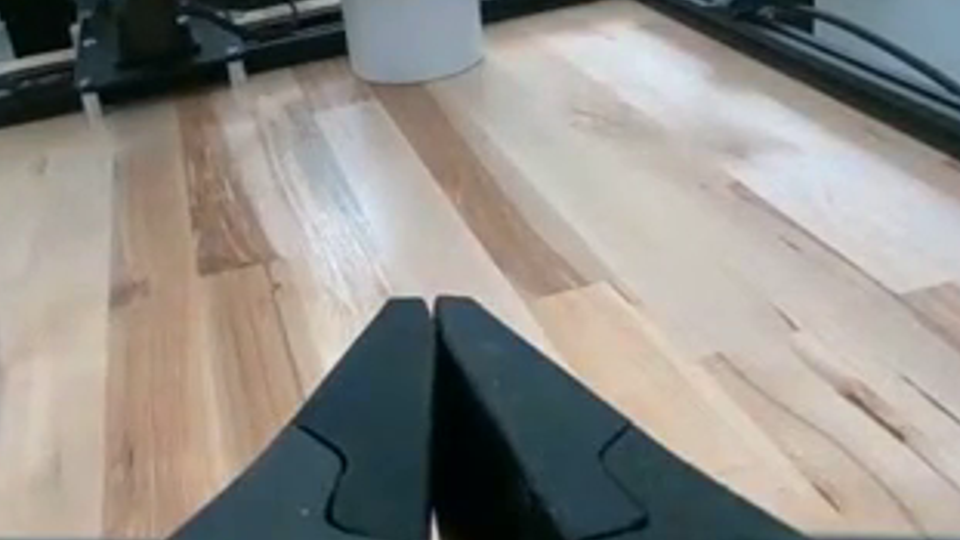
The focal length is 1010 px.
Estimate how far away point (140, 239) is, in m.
0.54
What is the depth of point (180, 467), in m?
0.36
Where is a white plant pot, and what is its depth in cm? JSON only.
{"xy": [415, 26], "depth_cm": 67.8}
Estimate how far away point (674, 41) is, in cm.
69.0
